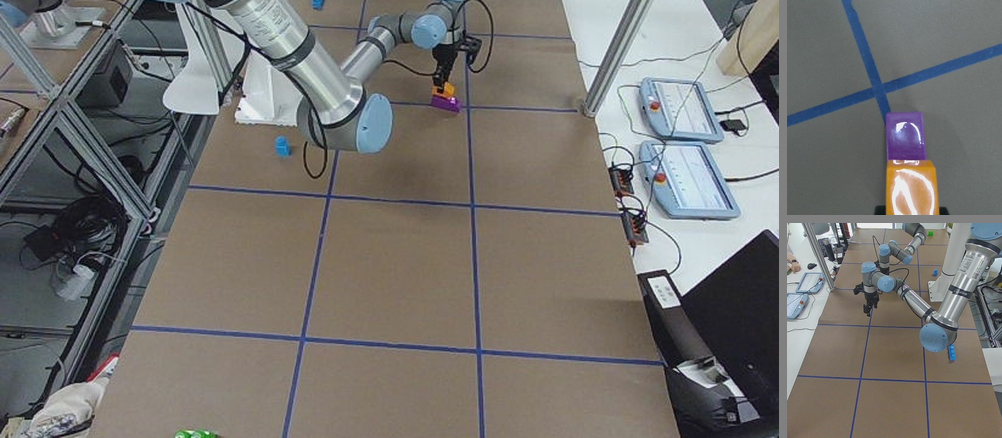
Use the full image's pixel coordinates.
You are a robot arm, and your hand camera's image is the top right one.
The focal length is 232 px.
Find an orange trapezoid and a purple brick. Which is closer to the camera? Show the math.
Orange trapezoid: at (911, 187), depth ≈ 14.3 cm
Purple brick: at (904, 136), depth ≈ 18.9 cm
Compare the depths: 14.3 < 18.9
Closer: orange trapezoid
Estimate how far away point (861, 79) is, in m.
0.22
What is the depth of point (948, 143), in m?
0.22
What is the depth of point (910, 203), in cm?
14.1
